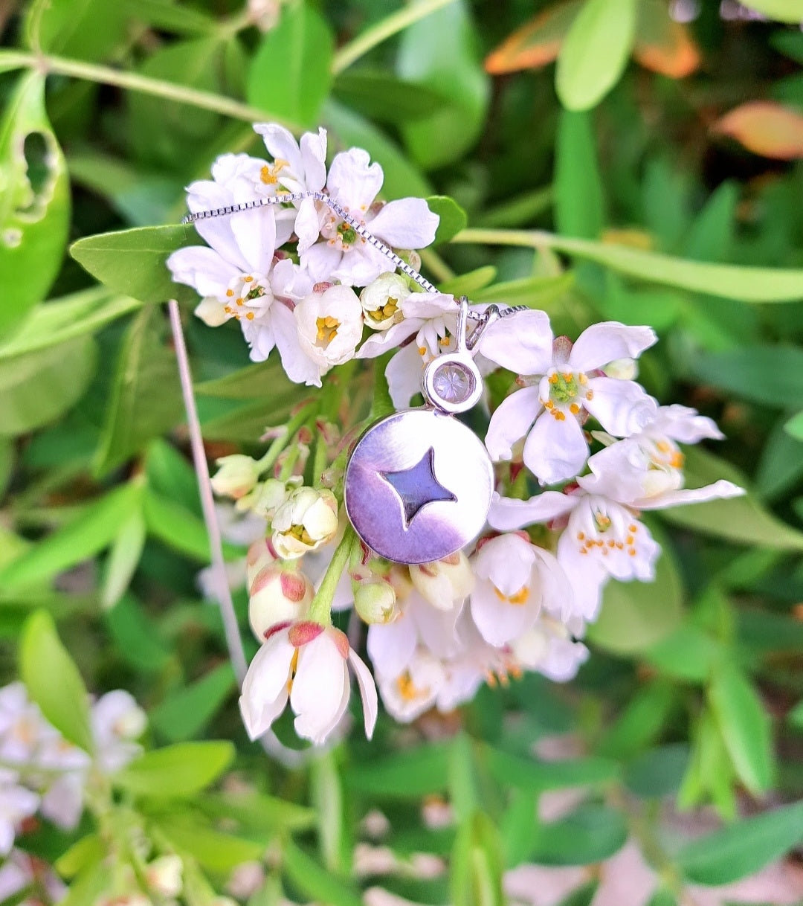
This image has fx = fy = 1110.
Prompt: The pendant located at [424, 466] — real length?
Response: around 32 mm

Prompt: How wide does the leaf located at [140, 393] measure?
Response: around 11 mm

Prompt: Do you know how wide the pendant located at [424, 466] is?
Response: around 17 mm

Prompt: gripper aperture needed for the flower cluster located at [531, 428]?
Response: around 56 mm

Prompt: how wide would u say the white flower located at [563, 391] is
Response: around 25 mm

